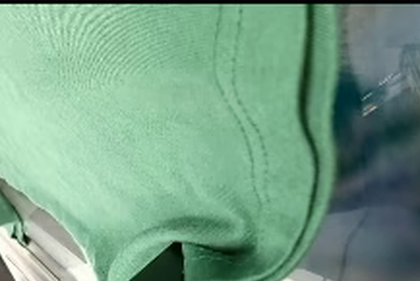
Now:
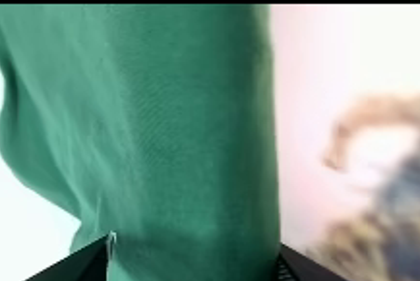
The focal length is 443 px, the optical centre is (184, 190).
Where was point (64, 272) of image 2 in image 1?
on the gripper
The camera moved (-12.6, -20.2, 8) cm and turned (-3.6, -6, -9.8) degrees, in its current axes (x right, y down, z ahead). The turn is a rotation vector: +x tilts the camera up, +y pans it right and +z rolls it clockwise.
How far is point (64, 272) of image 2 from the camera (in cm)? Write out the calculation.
Same point in image 1: it moves with the camera, so can't triangulate
Depth ≈ 15.5 cm
